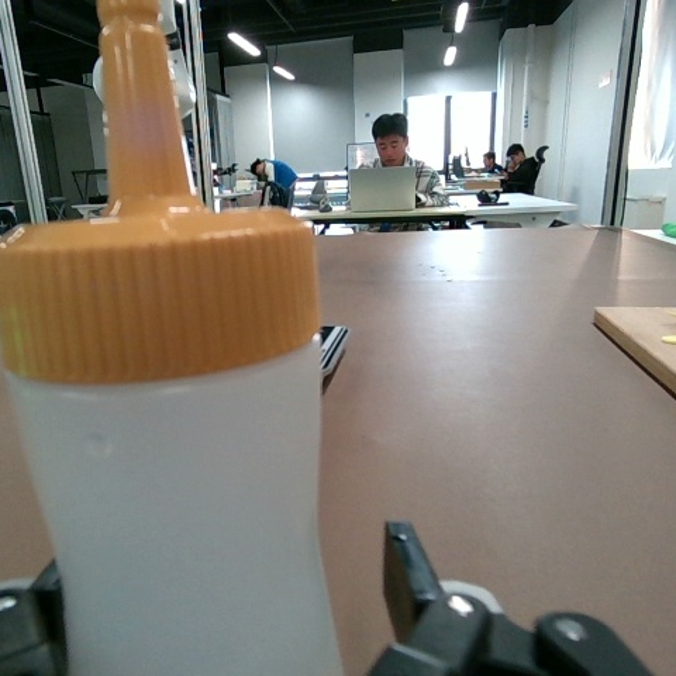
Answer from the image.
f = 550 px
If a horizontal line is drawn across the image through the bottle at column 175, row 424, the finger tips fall below it.
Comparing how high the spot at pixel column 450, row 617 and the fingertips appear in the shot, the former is lower.
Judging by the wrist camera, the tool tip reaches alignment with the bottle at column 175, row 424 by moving up.
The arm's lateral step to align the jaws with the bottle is 0.7 centimeters to the left.
